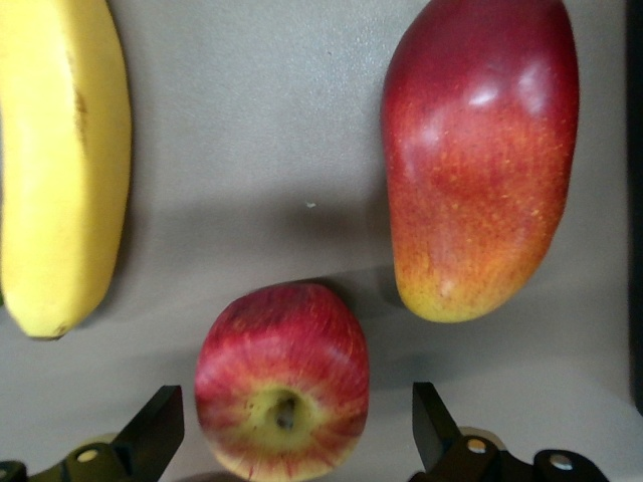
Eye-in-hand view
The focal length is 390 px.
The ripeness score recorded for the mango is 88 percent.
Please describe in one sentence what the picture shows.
The picture shows a banana, a mango and an apple resting on a grey surface, with the two black jaws of a gripper visible at the lower edge.
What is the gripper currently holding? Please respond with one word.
Nothing
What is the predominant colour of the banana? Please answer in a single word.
Yellow
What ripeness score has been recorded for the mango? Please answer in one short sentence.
The recorded ripeness score of the mango is 88 percent.
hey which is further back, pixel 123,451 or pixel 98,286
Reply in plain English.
Pixel 98,286, by depth.
